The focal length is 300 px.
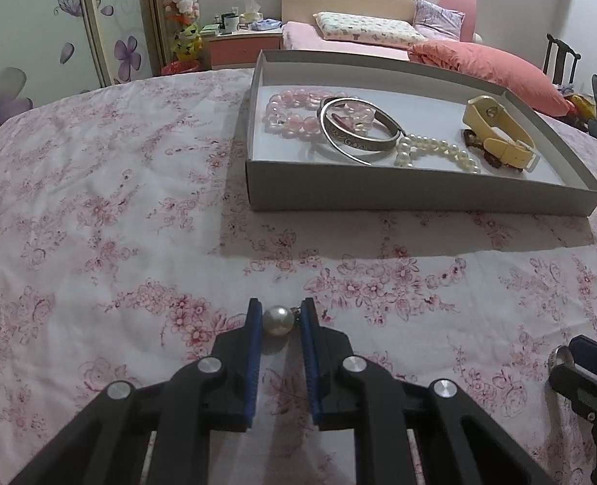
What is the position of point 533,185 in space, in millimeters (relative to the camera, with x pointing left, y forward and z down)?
(-160, 153, -37)

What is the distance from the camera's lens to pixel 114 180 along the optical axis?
17.9 centimetres

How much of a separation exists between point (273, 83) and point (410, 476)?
0.316 m

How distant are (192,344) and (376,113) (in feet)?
0.723

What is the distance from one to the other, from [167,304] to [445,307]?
13.5 cm

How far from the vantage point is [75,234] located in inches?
5.82

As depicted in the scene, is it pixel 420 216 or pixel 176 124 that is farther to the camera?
pixel 176 124

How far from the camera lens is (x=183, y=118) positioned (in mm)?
230

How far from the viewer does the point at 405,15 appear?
5.029 ft

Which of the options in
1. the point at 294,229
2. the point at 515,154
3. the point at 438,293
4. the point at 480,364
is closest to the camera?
the point at 480,364

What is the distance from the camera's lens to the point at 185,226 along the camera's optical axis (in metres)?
0.157

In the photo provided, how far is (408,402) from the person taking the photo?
0.222ft

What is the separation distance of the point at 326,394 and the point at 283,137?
18.3 centimetres

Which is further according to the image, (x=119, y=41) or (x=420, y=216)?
(x=119, y=41)

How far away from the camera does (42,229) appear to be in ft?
0.487

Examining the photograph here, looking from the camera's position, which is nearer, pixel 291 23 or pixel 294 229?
pixel 294 229

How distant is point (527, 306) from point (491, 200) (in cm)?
7.3

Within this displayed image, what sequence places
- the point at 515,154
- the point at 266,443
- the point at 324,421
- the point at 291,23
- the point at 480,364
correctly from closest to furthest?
the point at 324,421 < the point at 266,443 < the point at 480,364 < the point at 515,154 < the point at 291,23

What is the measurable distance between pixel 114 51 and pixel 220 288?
1.630 m

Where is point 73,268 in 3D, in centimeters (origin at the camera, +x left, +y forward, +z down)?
(12.6, 13.3, 1.6)

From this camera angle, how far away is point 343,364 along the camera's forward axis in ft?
0.258

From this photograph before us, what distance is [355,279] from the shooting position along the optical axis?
0.467 feet

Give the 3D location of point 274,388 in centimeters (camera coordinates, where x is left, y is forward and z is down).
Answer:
(0.9, 10.9, 5.8)
